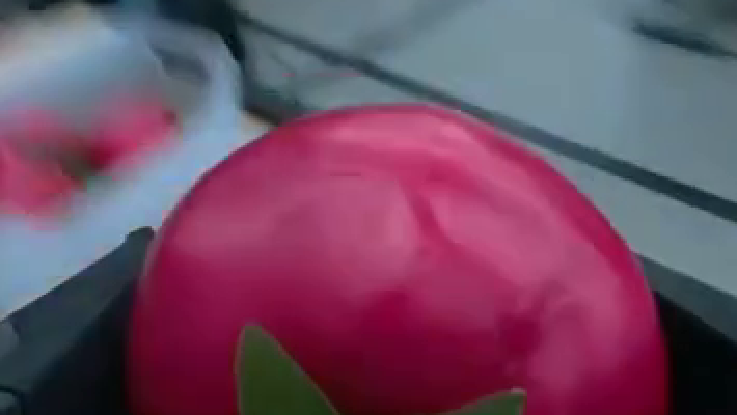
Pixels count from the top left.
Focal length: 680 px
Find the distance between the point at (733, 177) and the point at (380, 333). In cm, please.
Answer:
183 cm or so.
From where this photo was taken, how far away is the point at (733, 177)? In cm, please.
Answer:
The camera is 167 cm from the point at (733, 177).
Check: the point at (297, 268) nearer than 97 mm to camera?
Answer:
Yes
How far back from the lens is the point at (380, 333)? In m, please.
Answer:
0.07 m, roughly.
